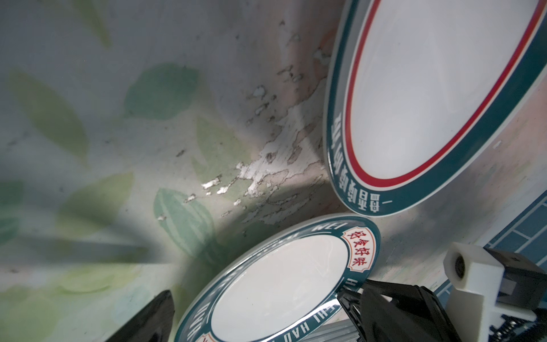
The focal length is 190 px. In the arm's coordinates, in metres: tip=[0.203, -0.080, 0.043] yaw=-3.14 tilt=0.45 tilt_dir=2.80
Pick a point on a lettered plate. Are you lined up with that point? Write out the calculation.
Lettered plate: at (437, 67)
Going straight down, the gripper lands at: (248, 259)
Gap right in the image ≈ 0.123 m
Gap up in the image ≈ 0.086 m
Image right, in the arm's axes = (cos(yaw), sin(yaw)) = (cos(-3.14), sin(-3.14)) = (-1.000, -0.002)
Image up, in the arm's axes = (-sin(yaw), cos(yaw)) = (0.002, -1.000)
Move = gap right · image right + gap up · image up = 0.123 · (-1.000, -0.002) + 0.086 · (0.002, -1.000) = (-0.123, -0.086) m
Goal = tip + move = (0.203, -0.080) + (-0.123, -0.086) = (0.080, -0.166) m
Length of the move = √((-0.123)² + (-0.086)²) = 0.150 m
Lined up (within 0.02 m)? 0.150 ≥ 0.02, so no
